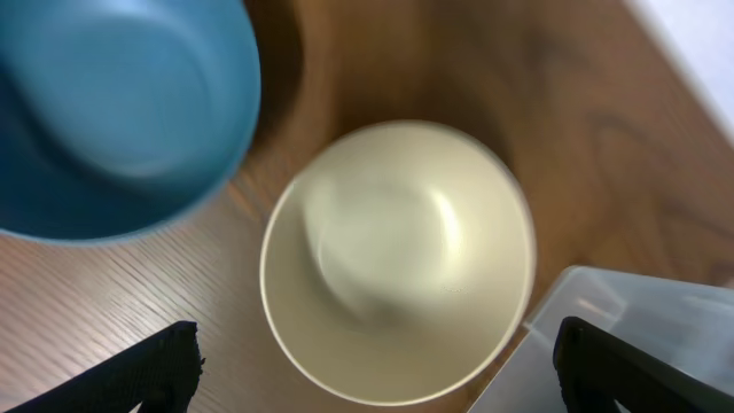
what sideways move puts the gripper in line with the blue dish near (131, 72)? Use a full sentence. Measured sideways from the fingers, the position of the blue dish is 5.8 inches to the left.
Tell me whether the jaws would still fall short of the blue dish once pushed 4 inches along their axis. Yes
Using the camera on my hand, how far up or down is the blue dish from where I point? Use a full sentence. In the gripper's frame, the blue dish sits relative to its pointing line, up or down, at 1.8 inches up.
